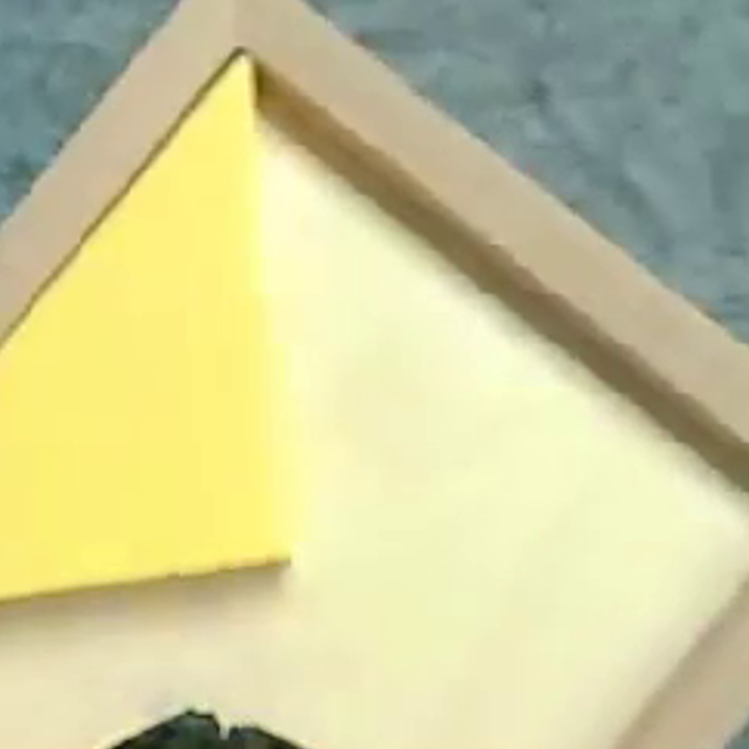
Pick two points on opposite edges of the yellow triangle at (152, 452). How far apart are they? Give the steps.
Actual span ≈ 4.6 cm
Endpoints: (11, 339), (286, 560)
Apparent span = √((286 - 11)² + (560 - 339)²) = 353 px
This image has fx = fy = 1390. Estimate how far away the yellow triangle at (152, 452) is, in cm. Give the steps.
Depth = focal length × actual span / apparent span = 1390 × 4.6 / 353 = 18.1 cm
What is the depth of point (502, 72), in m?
0.19
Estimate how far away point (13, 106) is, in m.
0.19
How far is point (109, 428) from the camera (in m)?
0.18
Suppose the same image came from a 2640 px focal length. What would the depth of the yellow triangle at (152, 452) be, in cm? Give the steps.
Depth = focal length × actual span / apparent span = 2640 × 4.6 / 353 = 34.4 cm
